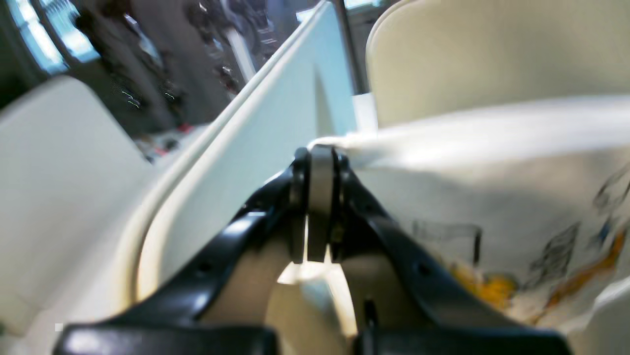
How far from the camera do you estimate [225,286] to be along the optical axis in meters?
0.06

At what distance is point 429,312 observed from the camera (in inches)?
2.07

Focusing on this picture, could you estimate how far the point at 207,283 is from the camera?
5.9 centimetres

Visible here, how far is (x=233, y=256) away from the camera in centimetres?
6.6

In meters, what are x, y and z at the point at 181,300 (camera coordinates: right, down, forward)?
(-0.028, 0.024, 0.054)

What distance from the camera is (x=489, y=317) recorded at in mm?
53

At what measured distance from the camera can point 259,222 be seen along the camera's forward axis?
0.263 feet

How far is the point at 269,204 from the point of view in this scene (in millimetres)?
89

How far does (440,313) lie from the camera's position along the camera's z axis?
0.173 feet

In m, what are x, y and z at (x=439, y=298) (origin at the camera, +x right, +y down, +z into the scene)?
(0.025, 0.025, 0.056)

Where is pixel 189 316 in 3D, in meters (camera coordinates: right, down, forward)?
(-0.025, 0.026, 0.051)

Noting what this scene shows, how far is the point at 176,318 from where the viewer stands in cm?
5.0
